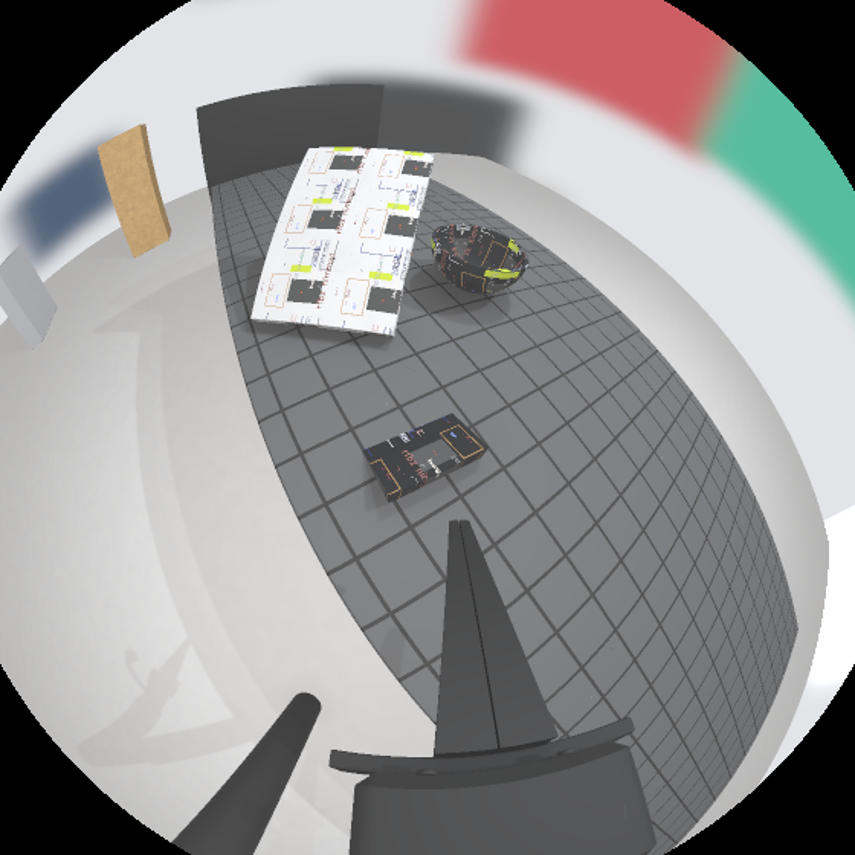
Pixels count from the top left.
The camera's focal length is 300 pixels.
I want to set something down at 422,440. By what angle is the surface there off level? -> About 23°
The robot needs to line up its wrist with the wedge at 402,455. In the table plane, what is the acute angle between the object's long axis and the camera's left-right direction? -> About 29°
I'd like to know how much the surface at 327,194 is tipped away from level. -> About 37°
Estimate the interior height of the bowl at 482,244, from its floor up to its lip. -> About 63mm
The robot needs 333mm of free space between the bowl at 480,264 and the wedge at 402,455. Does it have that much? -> No
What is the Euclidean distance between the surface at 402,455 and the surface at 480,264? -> About 327mm
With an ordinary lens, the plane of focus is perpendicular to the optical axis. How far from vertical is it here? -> About 60°
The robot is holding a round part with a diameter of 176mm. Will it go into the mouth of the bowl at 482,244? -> No
